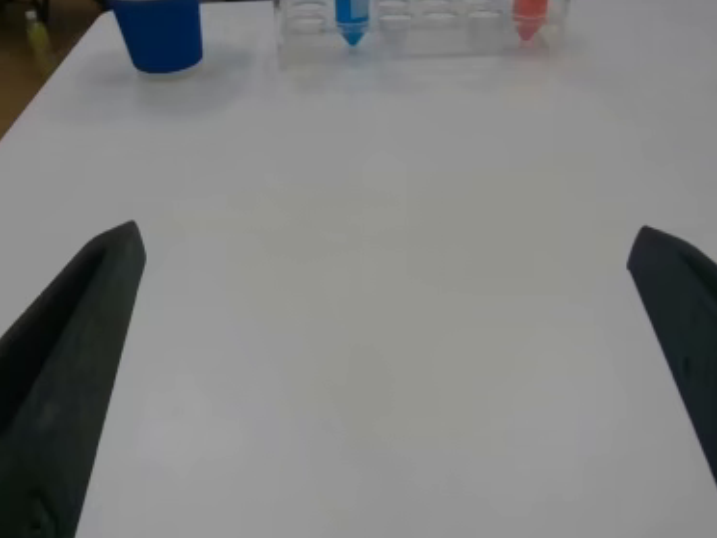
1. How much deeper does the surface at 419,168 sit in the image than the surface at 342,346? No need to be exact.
Around 0.11 meters
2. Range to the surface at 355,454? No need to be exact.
Around 0.25 meters
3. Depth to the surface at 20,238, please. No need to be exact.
Around 0.36 meters
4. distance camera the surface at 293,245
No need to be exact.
Around 0.35 meters
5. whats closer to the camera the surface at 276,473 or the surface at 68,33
The surface at 276,473
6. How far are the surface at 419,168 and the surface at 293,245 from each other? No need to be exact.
Around 0.11 meters
